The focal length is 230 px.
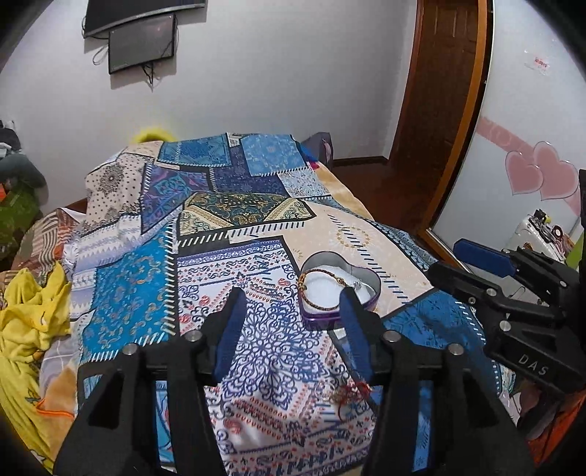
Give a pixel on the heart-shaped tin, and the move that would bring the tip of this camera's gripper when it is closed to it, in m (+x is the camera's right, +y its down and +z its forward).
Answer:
[320,318], offset (0.029, 0.052, 0.095)

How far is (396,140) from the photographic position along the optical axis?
1907 millimetres

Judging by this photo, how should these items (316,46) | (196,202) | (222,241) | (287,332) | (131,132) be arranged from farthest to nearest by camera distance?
(316,46) > (131,132) > (196,202) > (222,241) > (287,332)

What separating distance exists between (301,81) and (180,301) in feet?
5.157

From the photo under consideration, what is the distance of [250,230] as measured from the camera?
1.184ft

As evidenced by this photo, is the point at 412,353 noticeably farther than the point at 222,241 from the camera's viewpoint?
No

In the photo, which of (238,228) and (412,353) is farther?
(238,228)

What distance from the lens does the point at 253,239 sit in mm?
351

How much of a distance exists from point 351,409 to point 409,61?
234.9 centimetres

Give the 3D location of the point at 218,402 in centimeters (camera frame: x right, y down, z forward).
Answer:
(-6.8, 15.2, 15.5)

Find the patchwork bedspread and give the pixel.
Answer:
[232,282]

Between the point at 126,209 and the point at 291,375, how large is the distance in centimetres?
50.1

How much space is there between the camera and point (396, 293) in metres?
0.267

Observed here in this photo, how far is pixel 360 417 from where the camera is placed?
15.6 centimetres

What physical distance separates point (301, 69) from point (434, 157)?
1276mm

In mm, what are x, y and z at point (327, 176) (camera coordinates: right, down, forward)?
(113, -196, 723)

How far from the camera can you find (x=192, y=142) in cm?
74.8

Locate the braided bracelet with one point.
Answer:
(322, 289)

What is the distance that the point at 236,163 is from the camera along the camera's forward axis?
71.0 centimetres

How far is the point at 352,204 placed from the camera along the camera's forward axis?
64.3 cm
